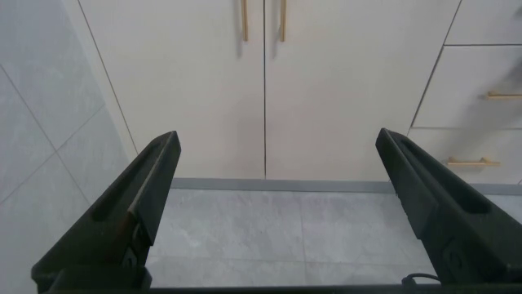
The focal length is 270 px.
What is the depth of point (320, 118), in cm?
75.1
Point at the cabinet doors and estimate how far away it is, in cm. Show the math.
Position in the image: (261, 82)
Edge pixels: (113, 89), (263, 89)
Apparent size = 263 - 113 = 150 px
Physical size ≈ 39.6 cm
Distance = focal length * physical size / apparent size = 270 * 39.6 / 150 = 71.3 cm
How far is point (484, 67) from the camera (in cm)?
64.5
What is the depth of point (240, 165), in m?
0.880
